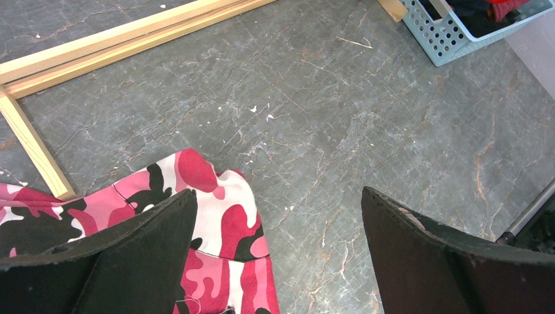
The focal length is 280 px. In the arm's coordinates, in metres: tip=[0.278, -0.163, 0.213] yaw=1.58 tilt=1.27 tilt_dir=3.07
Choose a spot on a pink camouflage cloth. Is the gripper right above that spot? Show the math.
Pink camouflage cloth: pixel (209, 196)
Spot straight below the gripper: (241, 231)
Offset right in the image ≈ -0.036 m
Offset up in the image ≈ 0.035 m
Image right, in the arm's axes = (cos(yaw), sin(yaw)) = (cos(1.58), sin(1.58)) = (-0.009, 1.000)
Image up, in the arm's axes = (-sin(yaw), cos(yaw)) = (-1.000, -0.009)
Move = offset right × image right + offset up × image up = -0.036 × (-0.009, 1.000) + 0.035 × (-1.000, -0.009) = (-0.035, -0.036) m
New position = tip + move = (0.278, -0.163) + (-0.035, -0.036) = (0.243, -0.199) m
Length of the move = √((-0.035)² + (-0.036)²) = 0.050 m
Lined up (within 0.02 m)? 0.050 ≥ 0.02, so no
